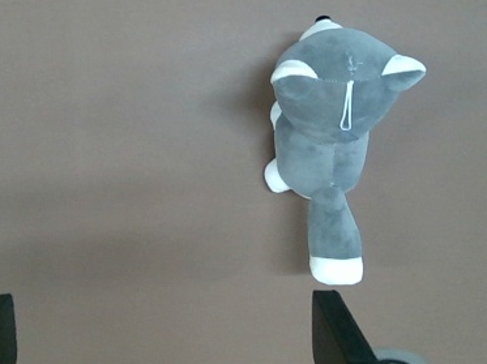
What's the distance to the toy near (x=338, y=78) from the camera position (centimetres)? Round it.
45 cm
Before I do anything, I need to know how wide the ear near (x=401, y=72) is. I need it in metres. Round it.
0.03 m
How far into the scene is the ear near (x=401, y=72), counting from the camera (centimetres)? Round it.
45 cm
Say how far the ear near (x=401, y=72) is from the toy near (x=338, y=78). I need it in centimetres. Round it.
6 cm
